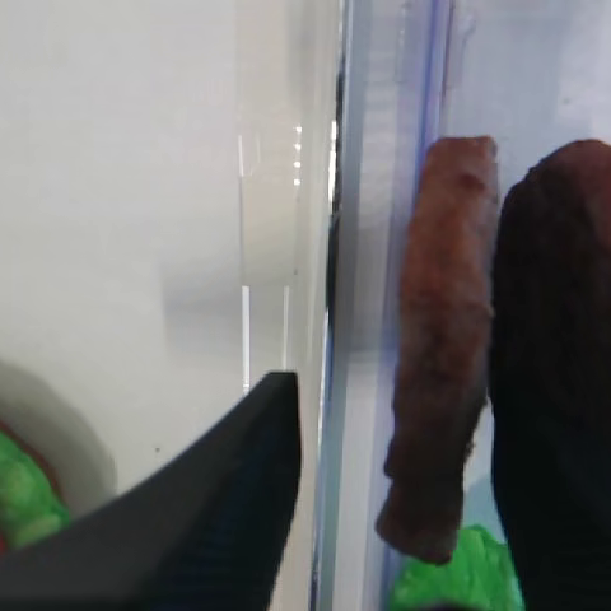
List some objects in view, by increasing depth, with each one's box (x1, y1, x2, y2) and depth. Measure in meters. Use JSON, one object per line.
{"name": "brown meat piece", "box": [377, 137, 499, 564], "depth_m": 0.104}
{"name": "green vegetable", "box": [388, 526, 524, 611], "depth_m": 0.197}

